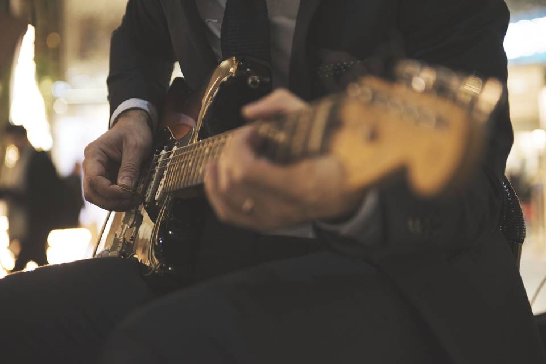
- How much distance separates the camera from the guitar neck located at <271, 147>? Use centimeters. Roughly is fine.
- 80 centimeters
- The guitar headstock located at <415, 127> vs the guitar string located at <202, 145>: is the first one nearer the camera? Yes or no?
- Yes
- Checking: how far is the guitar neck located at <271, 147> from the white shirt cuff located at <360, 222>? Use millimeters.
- 134 millimeters
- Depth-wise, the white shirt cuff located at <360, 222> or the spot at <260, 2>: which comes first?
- The white shirt cuff located at <360, 222>
